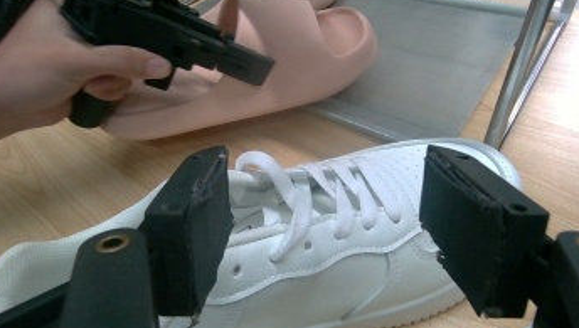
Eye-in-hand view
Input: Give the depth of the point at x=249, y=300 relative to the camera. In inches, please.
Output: Its depth is about 5.5 inches.
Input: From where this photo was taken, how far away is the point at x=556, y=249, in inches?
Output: I'd say 2.5 inches.
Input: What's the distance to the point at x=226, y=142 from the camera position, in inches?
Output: It's 13.0 inches away.
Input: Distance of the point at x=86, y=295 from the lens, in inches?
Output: The point at x=86, y=295 sits about 2.2 inches away.
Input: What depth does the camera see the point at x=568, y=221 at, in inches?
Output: Approximately 9.2 inches.
